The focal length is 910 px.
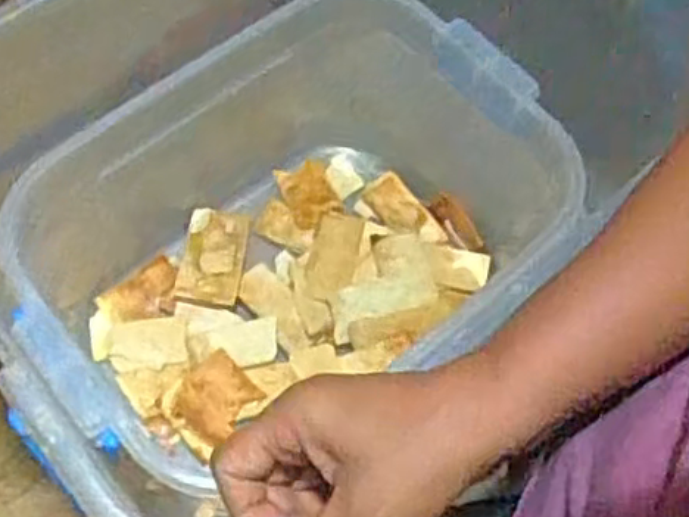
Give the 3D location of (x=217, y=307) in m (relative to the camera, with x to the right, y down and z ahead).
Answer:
(-0.099, 0.035, 0.703)

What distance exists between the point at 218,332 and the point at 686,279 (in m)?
0.40

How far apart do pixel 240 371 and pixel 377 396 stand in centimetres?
32.2

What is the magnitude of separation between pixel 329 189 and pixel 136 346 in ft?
0.68

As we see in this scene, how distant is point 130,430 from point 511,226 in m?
0.38

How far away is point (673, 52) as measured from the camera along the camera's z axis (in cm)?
64.0

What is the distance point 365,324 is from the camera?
706 millimetres

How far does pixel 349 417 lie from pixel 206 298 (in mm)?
354

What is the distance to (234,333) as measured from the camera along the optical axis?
27.44 inches

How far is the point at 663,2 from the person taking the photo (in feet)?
2.02

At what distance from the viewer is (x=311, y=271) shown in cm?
72.4

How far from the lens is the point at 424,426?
361mm

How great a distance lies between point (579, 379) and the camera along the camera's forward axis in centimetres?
36.4

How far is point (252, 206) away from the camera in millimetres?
754

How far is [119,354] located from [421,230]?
0.26 meters

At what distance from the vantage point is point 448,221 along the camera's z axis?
74.6cm

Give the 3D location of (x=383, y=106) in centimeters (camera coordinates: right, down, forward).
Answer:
(3.5, -14.3, 84.1)

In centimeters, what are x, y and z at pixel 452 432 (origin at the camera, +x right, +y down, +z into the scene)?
(4.0, 6.5, 36.0)
